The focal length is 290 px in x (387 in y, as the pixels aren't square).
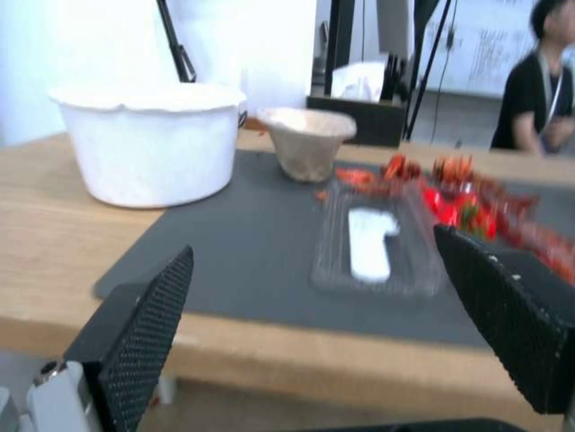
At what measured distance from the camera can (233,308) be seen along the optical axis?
0.214 metres

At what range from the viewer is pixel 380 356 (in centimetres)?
19.0

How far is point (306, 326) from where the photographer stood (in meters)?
0.206

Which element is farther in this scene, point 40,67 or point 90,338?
point 40,67

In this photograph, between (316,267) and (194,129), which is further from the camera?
(194,129)

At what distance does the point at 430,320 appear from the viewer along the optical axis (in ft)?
0.714

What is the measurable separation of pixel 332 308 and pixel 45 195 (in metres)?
0.353

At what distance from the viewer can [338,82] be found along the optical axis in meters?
0.703

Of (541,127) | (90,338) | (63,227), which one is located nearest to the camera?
(90,338)

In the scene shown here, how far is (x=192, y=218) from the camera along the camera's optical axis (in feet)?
1.061

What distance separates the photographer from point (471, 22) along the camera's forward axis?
2.154 metres

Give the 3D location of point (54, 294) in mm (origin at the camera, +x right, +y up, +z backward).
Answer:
(-174, -43, -217)

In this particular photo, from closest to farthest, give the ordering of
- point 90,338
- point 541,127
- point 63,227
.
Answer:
point 90,338 → point 63,227 → point 541,127

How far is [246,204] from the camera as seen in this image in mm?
362

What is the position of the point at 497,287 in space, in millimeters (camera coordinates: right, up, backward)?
(60, -15, -82)

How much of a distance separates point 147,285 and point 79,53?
88.0cm

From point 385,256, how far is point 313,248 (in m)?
0.068

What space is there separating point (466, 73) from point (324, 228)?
254.4cm

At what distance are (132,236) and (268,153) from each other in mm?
305

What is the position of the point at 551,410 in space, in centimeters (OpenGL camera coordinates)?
(6.3, -3.4, -6.9)

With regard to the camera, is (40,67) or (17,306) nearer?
(17,306)

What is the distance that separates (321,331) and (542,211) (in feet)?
1.344

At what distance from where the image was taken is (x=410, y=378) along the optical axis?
17.7 centimetres
